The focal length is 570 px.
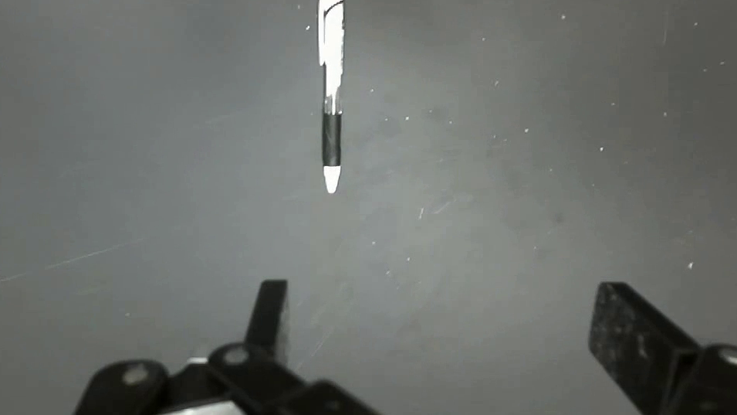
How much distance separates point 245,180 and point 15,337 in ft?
0.714

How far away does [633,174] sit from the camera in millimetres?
412

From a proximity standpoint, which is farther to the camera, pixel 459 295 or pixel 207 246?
pixel 459 295

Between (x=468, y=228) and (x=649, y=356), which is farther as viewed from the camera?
(x=468, y=228)

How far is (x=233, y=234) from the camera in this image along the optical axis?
39.5 centimetres

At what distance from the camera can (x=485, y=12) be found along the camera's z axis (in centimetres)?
35.8

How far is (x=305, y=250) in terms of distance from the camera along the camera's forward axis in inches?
15.97

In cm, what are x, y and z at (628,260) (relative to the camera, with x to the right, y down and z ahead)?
(19.6, 4.0, 43.7)

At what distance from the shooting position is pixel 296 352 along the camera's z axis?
0.438 meters

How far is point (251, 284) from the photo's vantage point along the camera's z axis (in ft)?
1.350

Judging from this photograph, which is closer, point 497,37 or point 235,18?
point 235,18

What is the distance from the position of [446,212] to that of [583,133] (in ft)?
0.347

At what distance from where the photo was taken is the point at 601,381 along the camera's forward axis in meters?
0.479

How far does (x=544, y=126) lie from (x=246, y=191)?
0.675 feet

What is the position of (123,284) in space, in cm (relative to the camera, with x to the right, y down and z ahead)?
(-17.9, 5.6, 40.1)

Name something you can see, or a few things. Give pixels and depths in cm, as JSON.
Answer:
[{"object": "pen", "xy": [333, 79], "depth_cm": 35.7}]

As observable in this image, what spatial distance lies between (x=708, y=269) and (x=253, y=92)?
0.365 m

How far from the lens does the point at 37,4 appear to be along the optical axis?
326mm
